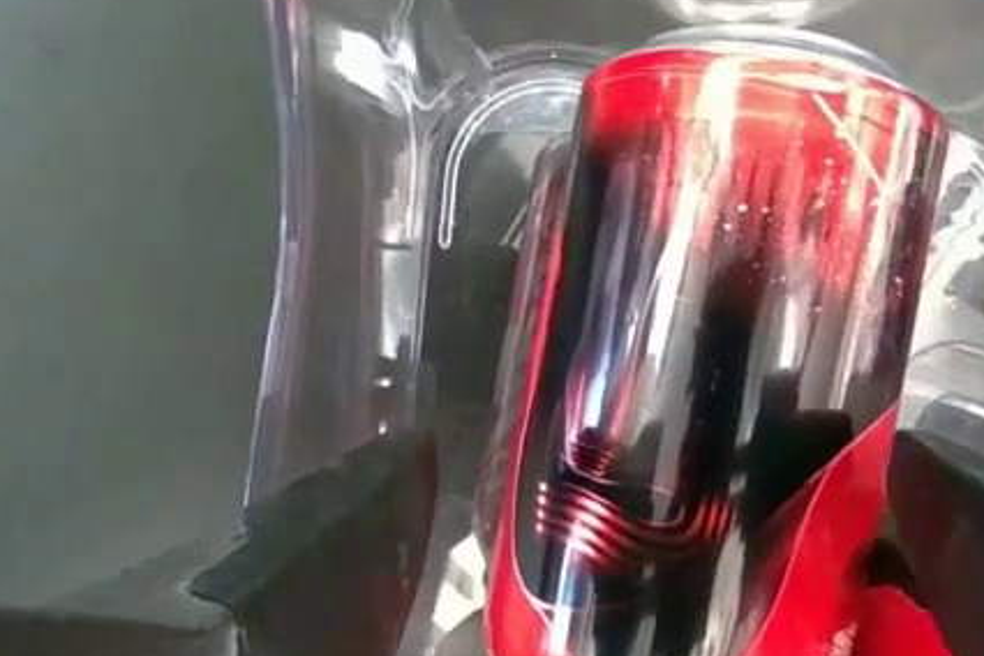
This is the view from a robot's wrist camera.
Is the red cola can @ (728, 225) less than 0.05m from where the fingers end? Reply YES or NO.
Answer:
YES
